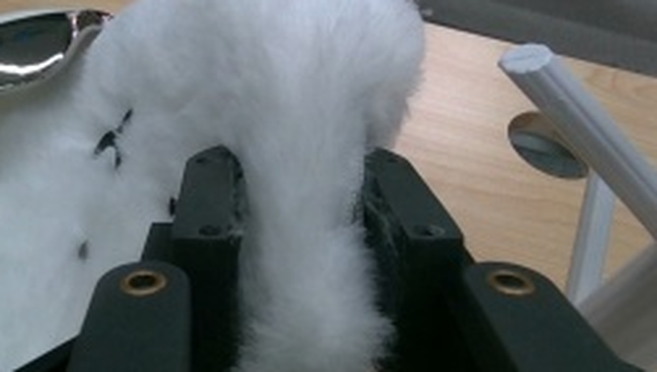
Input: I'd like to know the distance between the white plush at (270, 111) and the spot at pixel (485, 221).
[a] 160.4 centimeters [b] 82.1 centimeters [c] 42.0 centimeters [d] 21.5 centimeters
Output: d
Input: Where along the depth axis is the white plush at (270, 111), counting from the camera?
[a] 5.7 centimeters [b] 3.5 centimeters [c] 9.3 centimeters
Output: c
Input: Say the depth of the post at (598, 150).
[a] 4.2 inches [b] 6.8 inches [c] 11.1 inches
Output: a
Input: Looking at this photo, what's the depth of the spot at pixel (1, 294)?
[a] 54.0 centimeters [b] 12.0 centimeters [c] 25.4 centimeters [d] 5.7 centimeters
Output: b
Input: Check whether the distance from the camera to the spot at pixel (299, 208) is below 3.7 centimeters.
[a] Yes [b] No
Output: b
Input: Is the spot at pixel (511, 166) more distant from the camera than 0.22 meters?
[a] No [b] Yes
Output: b
